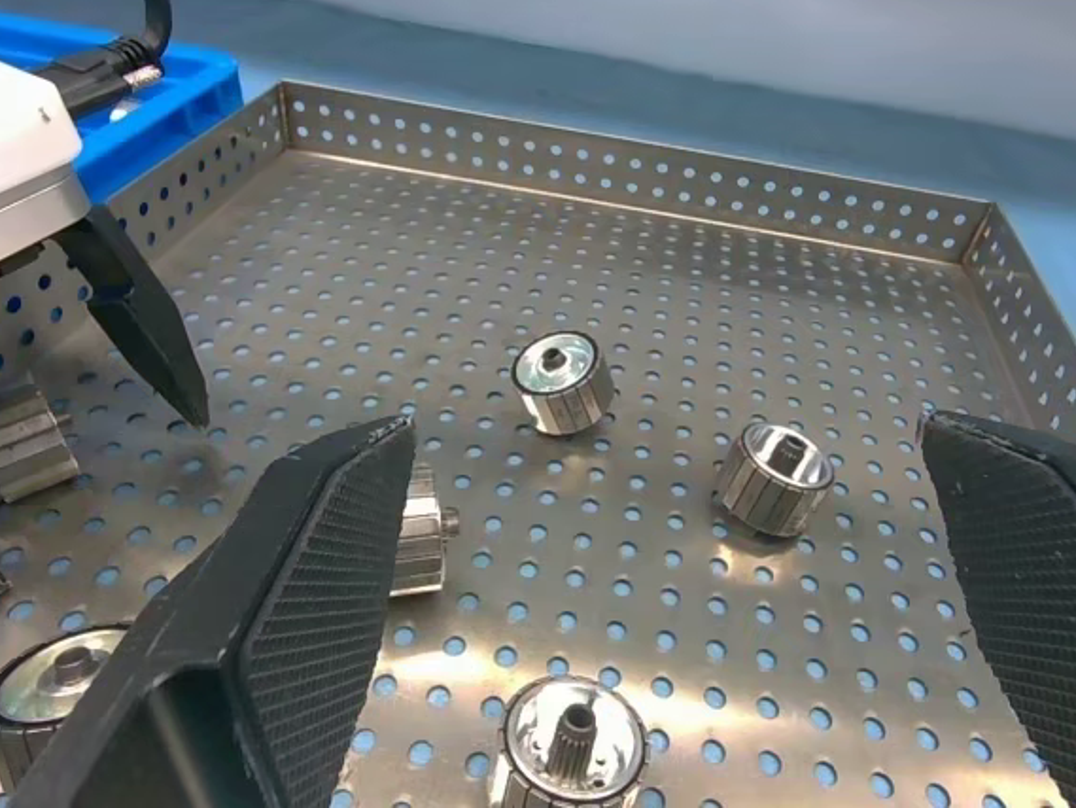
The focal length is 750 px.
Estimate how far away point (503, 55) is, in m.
0.631
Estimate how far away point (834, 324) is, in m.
0.370
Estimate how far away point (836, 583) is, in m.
0.251
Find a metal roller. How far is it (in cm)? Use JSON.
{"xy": [774, 477], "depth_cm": 24.7}
